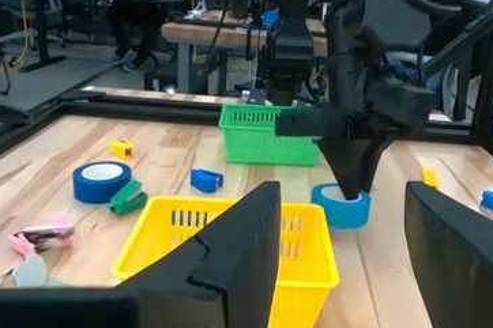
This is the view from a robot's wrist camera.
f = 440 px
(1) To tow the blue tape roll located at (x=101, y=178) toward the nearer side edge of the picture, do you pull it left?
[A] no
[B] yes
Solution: B
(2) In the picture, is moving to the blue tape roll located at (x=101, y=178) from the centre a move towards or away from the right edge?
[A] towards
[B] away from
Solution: B
